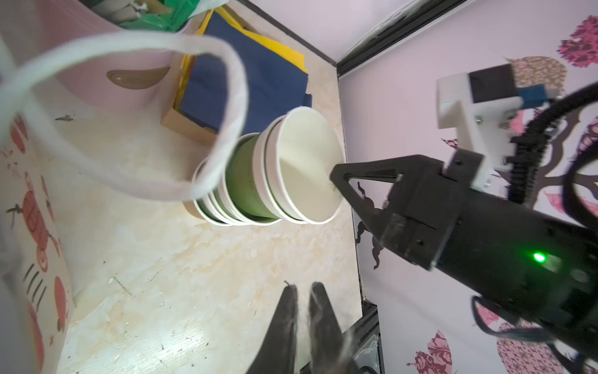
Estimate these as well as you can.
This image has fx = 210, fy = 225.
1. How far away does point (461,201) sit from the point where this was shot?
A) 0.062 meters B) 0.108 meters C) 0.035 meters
B
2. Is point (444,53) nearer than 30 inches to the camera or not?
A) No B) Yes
B
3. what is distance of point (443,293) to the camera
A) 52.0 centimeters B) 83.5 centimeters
A
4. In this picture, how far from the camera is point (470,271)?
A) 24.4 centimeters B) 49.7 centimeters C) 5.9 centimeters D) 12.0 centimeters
D
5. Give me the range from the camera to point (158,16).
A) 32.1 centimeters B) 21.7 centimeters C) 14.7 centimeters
C
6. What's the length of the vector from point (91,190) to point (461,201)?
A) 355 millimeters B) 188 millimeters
A
